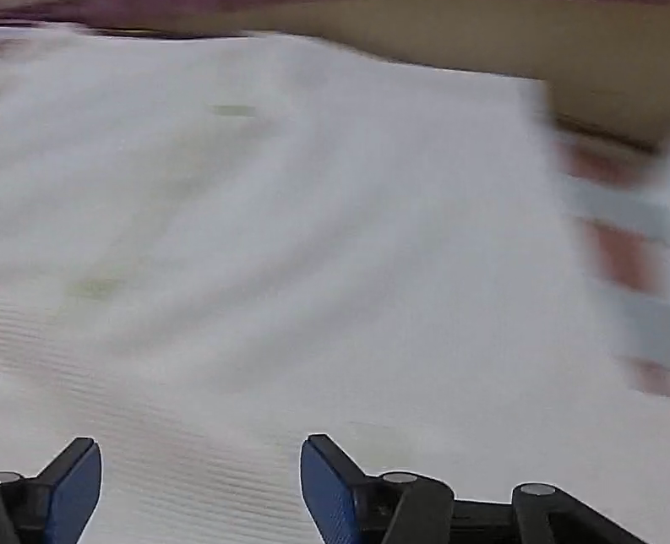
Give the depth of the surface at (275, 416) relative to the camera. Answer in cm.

27.6 cm

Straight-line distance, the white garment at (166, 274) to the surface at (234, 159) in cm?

12.7 cm

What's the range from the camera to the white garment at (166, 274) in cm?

33.6 cm

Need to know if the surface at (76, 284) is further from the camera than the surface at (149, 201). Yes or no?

No

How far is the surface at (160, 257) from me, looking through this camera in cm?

34.7 cm

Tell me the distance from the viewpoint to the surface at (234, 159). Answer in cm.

43.2 cm

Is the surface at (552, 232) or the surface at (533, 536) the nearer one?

The surface at (533, 536)

